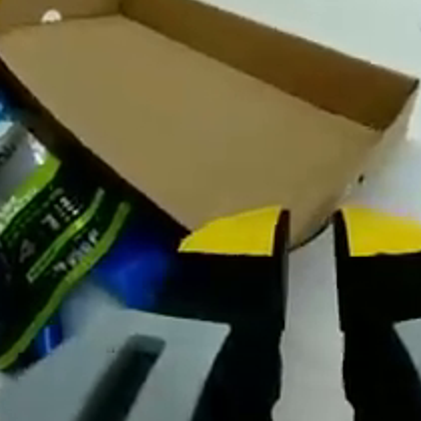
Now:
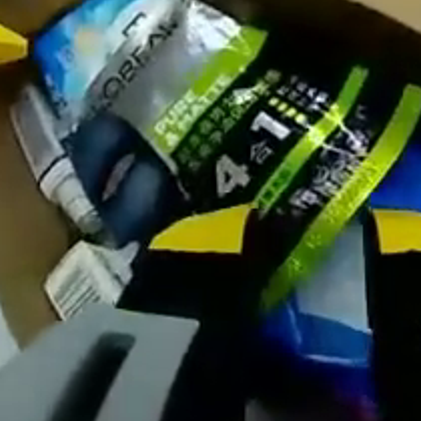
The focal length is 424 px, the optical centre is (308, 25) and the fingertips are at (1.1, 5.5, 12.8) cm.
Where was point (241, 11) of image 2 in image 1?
[49, 144]
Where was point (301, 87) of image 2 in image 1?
[72, 198]
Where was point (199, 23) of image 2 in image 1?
[31, 147]
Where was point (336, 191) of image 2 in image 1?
[76, 264]
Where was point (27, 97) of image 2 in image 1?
out of view
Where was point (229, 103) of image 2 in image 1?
[33, 206]
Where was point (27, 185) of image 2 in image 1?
out of view
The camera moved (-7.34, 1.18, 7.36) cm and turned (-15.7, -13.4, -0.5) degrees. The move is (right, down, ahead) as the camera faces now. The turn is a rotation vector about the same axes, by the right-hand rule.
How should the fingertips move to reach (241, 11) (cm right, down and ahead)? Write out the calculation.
Match in image 1: (49, 144)
Lens distortion: too large to triangulate
Depth by eye ≈ 18.9 cm
Right of the camera = (x − centre x) × depth / focal length = (241 − 308) × 18.9 / 424 = -3.0 cm
Down from the camera = (y − centre y) × depth / focal length = (11 − 25) × 18.9 / 424 = -0.6 cm
Offset = (right, down, depth) − fingertips = (-3.0, -0.6, 18.9) − (1.1, 5.5, 12.8) = (-4.1, -6.1, 6.1) cm
Would closing now pinch that exact spot? no
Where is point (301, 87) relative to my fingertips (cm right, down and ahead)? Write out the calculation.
Match in image 1: (72, 198)
Lens distortion: too large to triangulate
Depth by eye ≈ 15.1 cm
Right of the camera = (x − centre x) × depth / focal length = (301 − 308) × 15.1 / 424 = -0.2 cm
Down from the camera = (y − centre y) × depth / focal length = (87 − 25) × 15.1 / 424 = 2.2 cm
Offset = (right, down, depth) − fingertips = (-0.2, 2.2, 15.1) − (1.1, 5.5, 12.8) = (-1.3, -3.3, 2.3) cm
Would closing now pinch that exact spot? no
